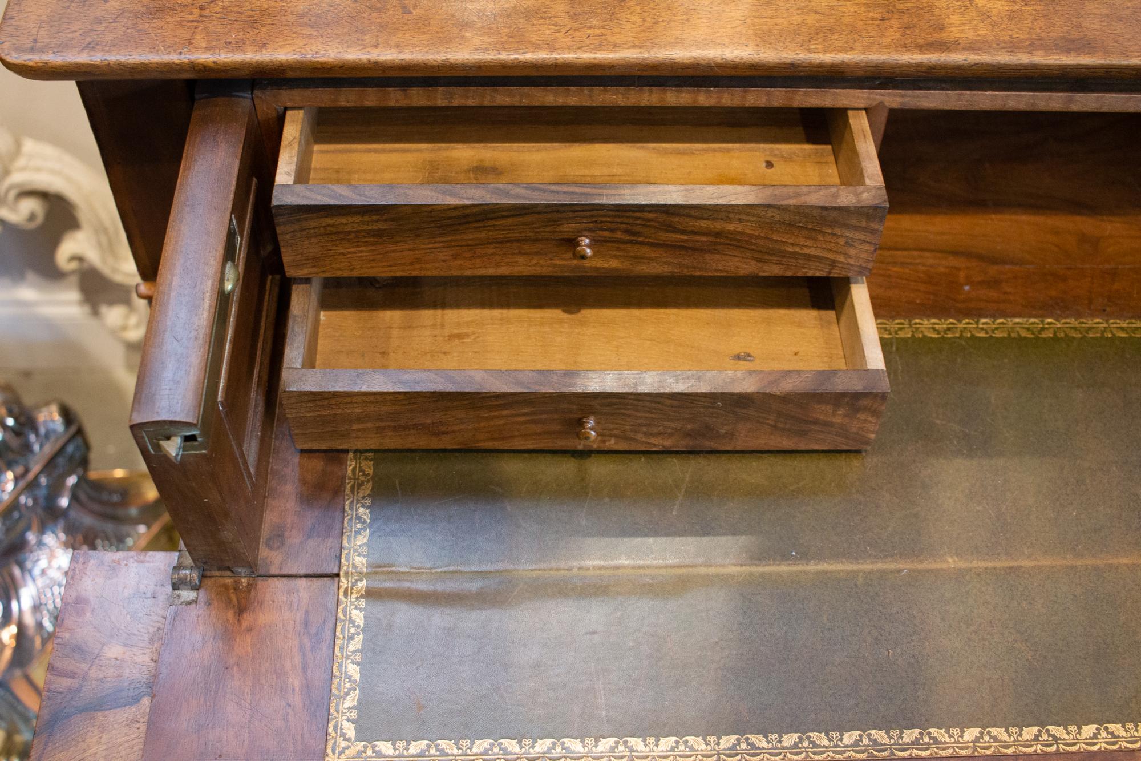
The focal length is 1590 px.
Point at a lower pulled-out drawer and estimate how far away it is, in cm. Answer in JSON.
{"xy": [583, 363], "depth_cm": 79.7}
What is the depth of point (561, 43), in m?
0.732
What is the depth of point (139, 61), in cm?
72.5
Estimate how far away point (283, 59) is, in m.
0.727
